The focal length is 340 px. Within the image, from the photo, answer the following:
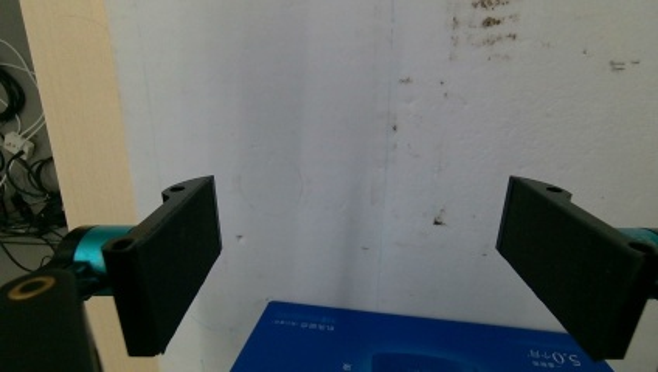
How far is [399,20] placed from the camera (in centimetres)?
21.5

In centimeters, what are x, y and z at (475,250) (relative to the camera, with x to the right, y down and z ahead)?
(10.8, 4.7, 24.7)

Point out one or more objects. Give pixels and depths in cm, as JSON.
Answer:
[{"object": "box", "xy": [402, 341], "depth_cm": 23.9}]

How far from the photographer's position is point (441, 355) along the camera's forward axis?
22.7 centimetres

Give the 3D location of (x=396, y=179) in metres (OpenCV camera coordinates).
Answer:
(0.048, -0.005, 0.241)

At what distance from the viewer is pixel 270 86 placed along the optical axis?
0.237 meters

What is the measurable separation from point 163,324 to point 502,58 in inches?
9.05

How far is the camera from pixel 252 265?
0.910ft

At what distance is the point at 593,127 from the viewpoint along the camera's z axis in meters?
0.215

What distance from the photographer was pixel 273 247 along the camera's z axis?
0.885 feet

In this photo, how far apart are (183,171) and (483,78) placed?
0.226m

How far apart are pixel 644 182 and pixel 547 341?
0.420ft

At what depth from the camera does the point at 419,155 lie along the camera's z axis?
235mm

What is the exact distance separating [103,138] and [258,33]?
0.535 feet

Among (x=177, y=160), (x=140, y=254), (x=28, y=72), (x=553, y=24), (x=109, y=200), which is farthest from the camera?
(x=28, y=72)

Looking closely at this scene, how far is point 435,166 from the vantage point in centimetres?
23.5

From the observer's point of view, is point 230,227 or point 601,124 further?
point 230,227
